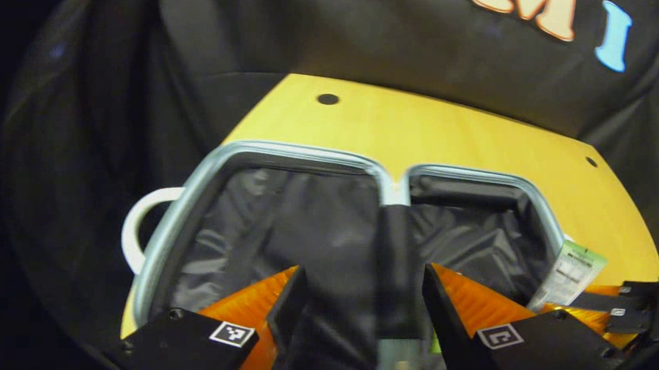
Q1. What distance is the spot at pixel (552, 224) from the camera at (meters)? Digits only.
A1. 0.234

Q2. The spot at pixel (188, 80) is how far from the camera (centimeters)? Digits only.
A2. 57.7

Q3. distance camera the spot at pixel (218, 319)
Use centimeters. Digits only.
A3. 8.2

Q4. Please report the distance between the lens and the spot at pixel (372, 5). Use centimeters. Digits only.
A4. 41.5

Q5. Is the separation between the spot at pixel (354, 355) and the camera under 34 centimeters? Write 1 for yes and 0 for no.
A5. 1

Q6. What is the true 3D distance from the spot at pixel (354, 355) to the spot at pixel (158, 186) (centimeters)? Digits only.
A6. 72.6

